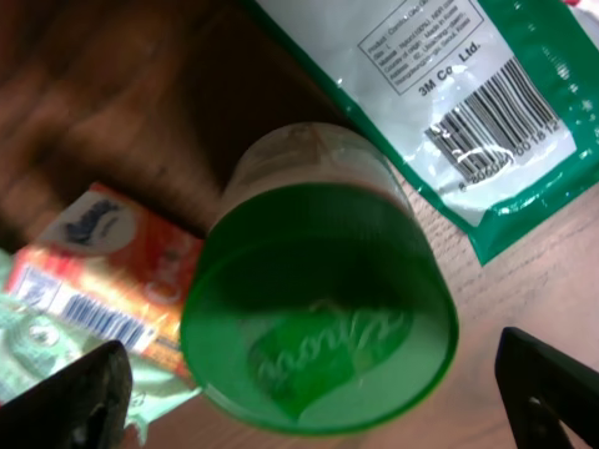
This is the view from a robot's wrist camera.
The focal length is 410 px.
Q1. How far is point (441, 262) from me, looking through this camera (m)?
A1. 0.184

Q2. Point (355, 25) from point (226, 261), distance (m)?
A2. 0.090

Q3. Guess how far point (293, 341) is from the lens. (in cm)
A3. 9.4

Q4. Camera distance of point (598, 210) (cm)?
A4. 17.0

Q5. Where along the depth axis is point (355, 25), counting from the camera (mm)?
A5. 128

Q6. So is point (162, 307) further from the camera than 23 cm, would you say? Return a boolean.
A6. False

